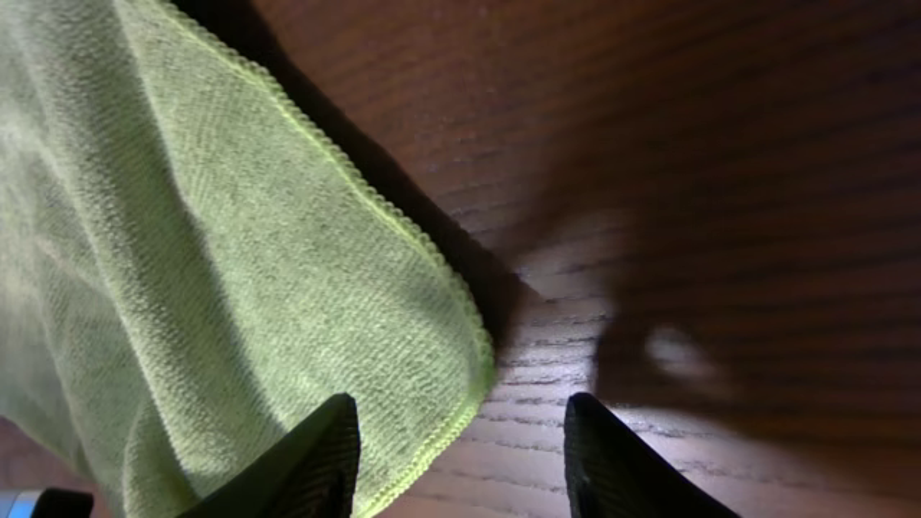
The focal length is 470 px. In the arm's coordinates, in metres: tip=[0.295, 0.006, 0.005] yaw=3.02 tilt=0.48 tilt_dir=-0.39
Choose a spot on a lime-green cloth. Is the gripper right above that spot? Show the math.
Lime-green cloth: pixel (228, 289)
Going straight down, the gripper lands at: (484, 392)
Offset right in the picture ≈ -0.087 m
Offset up in the picture ≈ 0.009 m
Picture right, in the arm's axes = (cos(yaw), sin(yaw)) = (cos(3.02), sin(3.02)) = (-0.993, 0.121)
Picture up, in the arm's axes = (-sin(yaw), cos(yaw)) = (-0.121, -0.993)
Move = offset right · picture right + offset up · picture up = -0.087 · (-0.993, 0.121) + 0.009 · (-0.121, -0.993) = (0.085, -0.019) m
Goal = tip + move = (0.295, 0.006) + (0.085, -0.019) = (0.380, -0.013) m
Distance to move = √(0.085² + (-0.019)²) = 0.087 m
Lined up (within 0.02 m)? 0.087 ≥ 0.02, so no
